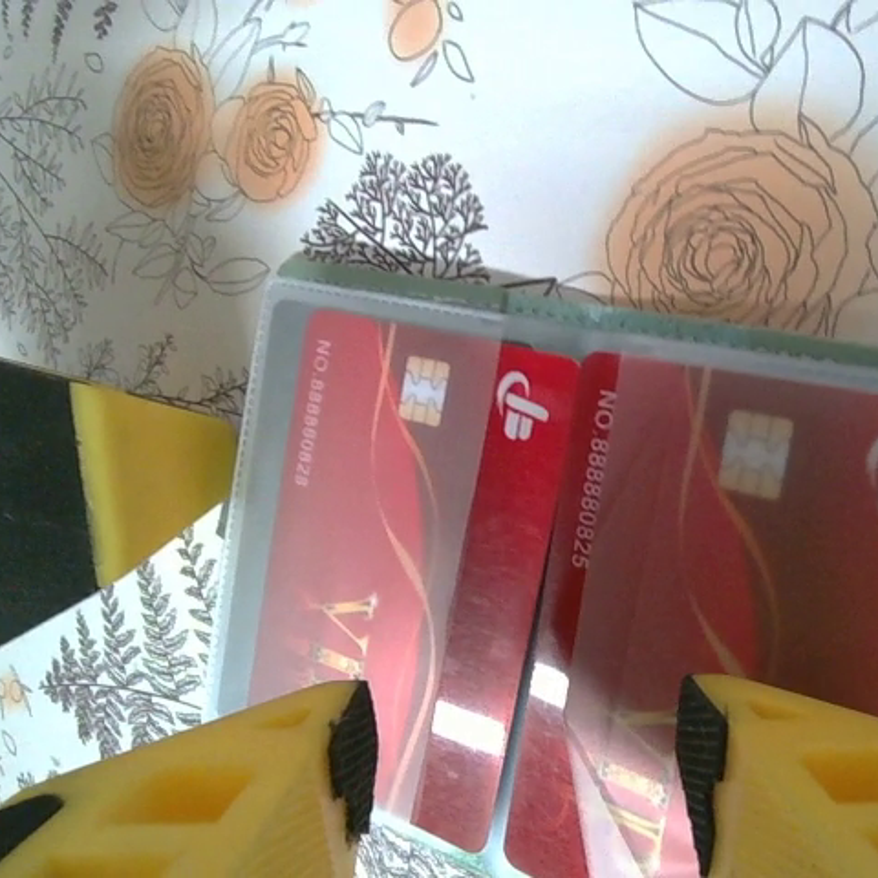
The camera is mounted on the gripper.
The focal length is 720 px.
Input: Horizontally in the image, which side of the glossy red card at [394, 397] is the gripper on?
Output: right
Input: Does the red credit card at [516, 494] lie within 0.06 m of the gripper's fingertips in a direct line? (Y/N)
Output: Y
